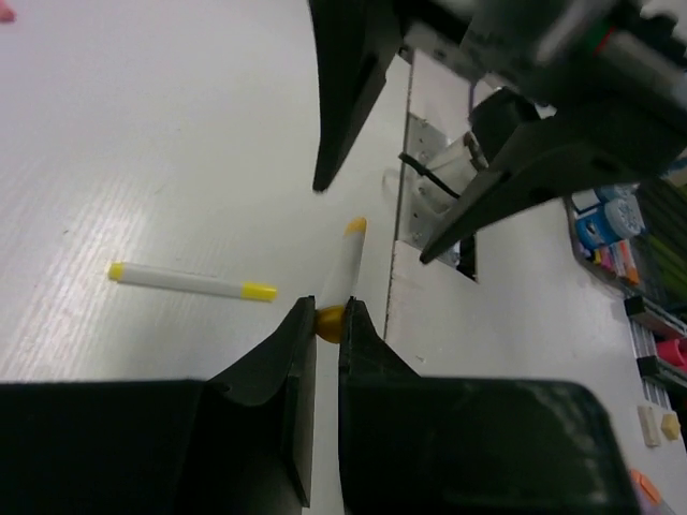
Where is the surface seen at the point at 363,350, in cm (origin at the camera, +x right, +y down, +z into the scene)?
(0.4, 2.1, 9.6)

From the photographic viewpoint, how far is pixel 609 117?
109 millimetres

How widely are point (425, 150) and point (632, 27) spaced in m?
0.443

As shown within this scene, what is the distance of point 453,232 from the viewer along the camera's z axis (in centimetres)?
18.1

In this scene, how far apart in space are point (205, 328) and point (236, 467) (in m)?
0.277

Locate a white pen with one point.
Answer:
[344, 263]

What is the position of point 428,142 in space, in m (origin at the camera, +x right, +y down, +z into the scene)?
(0.107, -0.153, 0.555)

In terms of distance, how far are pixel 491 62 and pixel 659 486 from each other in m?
0.697

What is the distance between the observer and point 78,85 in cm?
32.2

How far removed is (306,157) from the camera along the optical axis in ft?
1.414

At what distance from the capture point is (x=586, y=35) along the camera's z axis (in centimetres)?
10.3

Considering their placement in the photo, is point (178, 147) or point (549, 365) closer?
point (178, 147)

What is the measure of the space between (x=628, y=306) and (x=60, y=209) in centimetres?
82.1

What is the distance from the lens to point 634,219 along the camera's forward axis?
0.663 m

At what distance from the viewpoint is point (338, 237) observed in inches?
16.36

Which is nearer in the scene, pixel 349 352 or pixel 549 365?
pixel 349 352

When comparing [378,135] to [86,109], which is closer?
[86,109]

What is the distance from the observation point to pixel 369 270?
42.3cm
